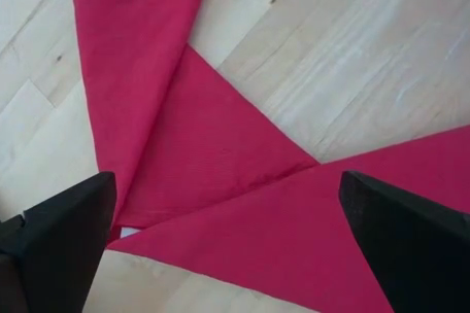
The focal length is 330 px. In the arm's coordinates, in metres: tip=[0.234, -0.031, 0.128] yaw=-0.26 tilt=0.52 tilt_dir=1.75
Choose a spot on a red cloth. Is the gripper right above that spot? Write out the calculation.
Red cloth: pixel (229, 194)
Where the gripper would land: (261, 179)
Offset right in the picture ≈ -0.023 m
Offset up in the picture ≈ -0.010 m
Picture right, in the arm's axes = (cos(yaw), sin(yaw)) = (cos(-0.26), sin(-0.26)) = (0.966, -0.257)
Picture up, in the arm's axes = (-sin(yaw), cos(yaw)) = (0.257, 0.966)
Move = offset right * picture right + offset up * picture up = -0.023 * (0.966, -0.257) + (-0.010) * (0.257, 0.966) = (-0.025, -0.004) m
Goal = tip + move = (0.234, -0.031) + (-0.025, -0.004) = (0.209, -0.035) m
Length of the move = sqrt((-0.025)^2 + (-0.004)^2) = 0.025 m
Lined up (within 0.02 m)? 0.025 >= 0.02, so no
